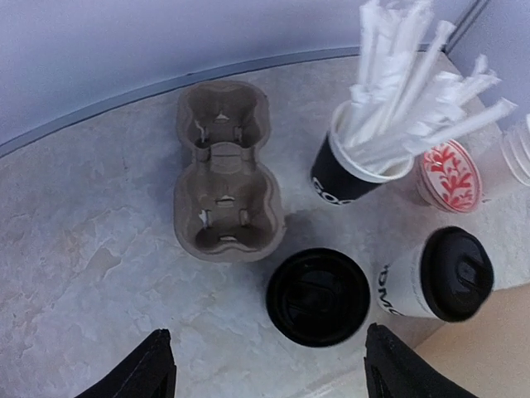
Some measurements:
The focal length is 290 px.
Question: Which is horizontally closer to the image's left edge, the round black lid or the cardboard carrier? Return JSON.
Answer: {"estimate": "the cardboard carrier"}

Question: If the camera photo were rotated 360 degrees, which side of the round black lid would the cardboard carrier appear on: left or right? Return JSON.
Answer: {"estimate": "left"}

